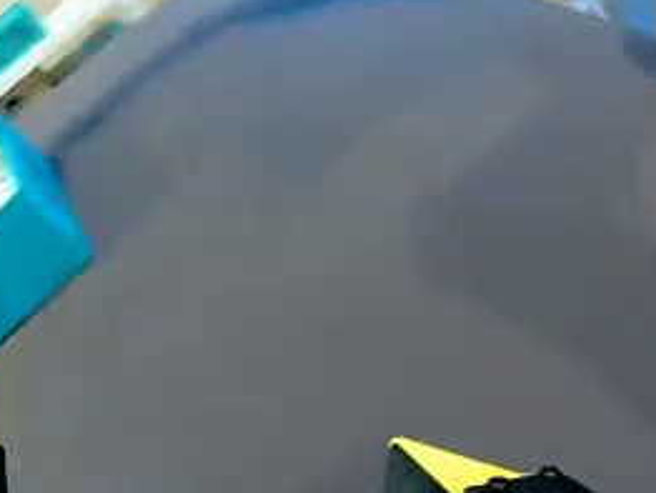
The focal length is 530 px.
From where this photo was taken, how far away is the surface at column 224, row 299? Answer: 0.500 meters
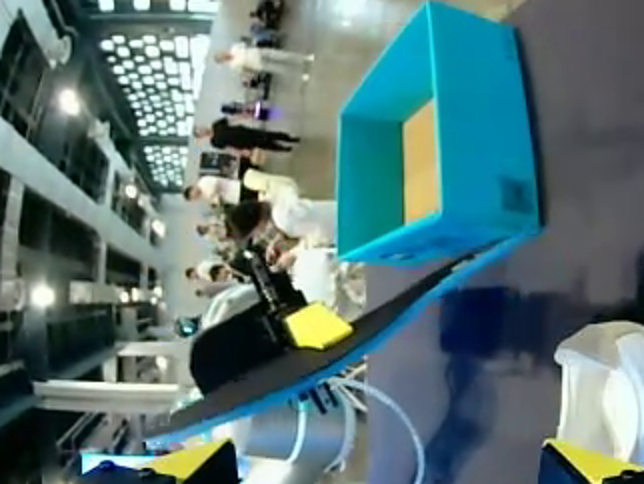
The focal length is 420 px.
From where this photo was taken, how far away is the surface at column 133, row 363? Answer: 7.014 meters
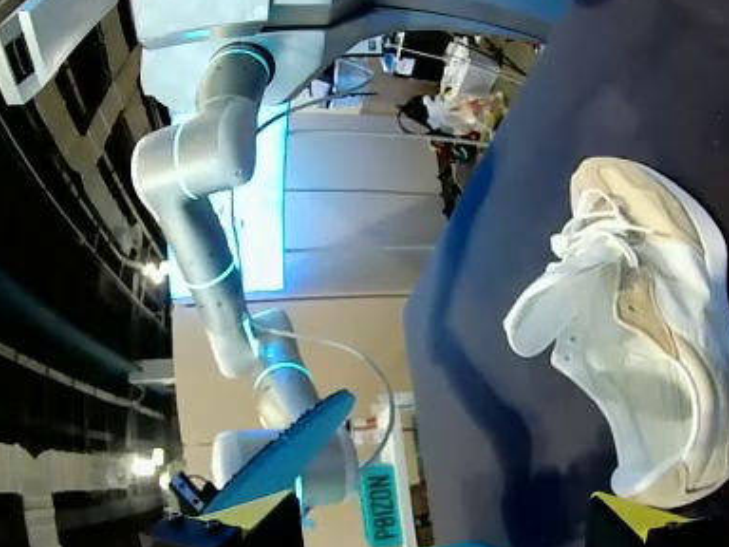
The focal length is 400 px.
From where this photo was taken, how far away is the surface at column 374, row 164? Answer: 2.858 meters
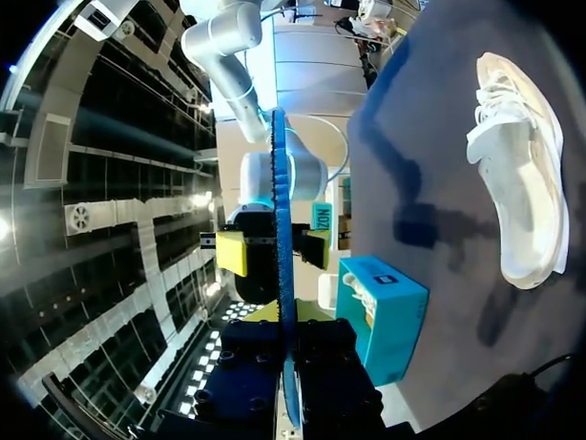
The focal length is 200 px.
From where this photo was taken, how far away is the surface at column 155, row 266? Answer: 4.685 meters
